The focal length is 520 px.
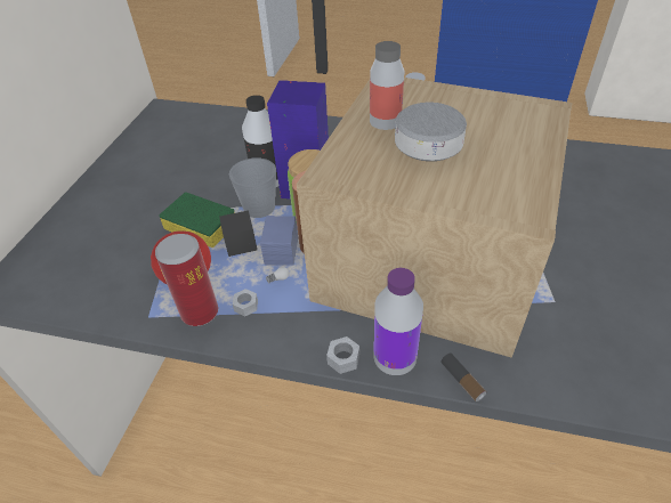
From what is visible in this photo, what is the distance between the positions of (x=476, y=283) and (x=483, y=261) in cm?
3.8

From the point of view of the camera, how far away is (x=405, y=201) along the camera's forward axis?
0.572 meters

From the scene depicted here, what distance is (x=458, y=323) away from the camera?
0.665 m

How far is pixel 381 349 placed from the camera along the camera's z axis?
636mm

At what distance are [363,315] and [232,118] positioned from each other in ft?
1.950

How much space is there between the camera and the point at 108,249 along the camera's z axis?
0.845 meters

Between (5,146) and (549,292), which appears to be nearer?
(549,292)

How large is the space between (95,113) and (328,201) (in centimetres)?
63.4

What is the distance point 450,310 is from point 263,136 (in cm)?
42.6

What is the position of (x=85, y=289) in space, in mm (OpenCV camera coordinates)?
(-374, 56, 787)

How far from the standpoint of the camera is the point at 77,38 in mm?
926

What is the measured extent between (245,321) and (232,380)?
0.676 m

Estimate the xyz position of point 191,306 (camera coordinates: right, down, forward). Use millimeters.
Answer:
(-190, 72, 693)

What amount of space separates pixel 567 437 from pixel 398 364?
2.583 feet

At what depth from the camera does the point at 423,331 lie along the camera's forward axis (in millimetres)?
703

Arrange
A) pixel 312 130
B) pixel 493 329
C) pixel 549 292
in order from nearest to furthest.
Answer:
pixel 493 329 < pixel 549 292 < pixel 312 130

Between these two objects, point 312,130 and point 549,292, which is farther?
point 312,130

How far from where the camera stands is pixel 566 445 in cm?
119.5

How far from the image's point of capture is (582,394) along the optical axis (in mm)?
634

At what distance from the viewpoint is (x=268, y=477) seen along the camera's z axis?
1.175 metres

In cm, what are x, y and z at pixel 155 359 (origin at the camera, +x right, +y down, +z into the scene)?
(-46.4, 28.0, 136.0)

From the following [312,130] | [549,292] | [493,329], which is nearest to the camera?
[493,329]
